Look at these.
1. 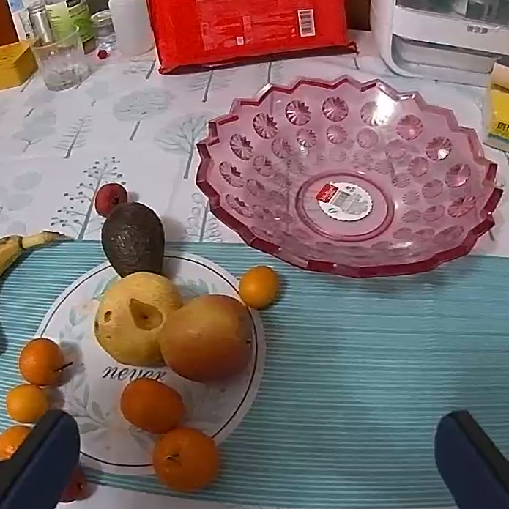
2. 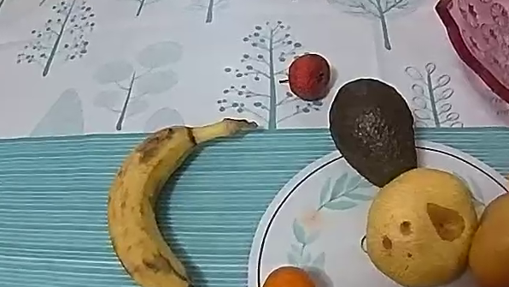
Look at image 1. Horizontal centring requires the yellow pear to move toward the right.
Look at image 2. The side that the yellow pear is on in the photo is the right.
